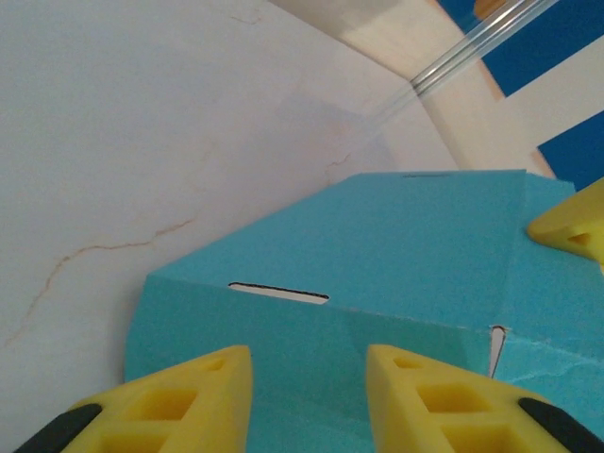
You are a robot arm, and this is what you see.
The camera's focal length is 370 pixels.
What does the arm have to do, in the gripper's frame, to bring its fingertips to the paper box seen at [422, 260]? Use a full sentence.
In gripper coordinates, the offset from the fingertips to the paper box is 0.041 metres to the right, 0.003 metres up and 0.046 metres forward.

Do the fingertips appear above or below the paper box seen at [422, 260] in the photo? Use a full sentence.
In the photo, the fingertips are below the paper box seen at [422, 260].

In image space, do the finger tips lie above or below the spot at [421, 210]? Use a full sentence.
In the picture, the finger tips are below the spot at [421, 210].

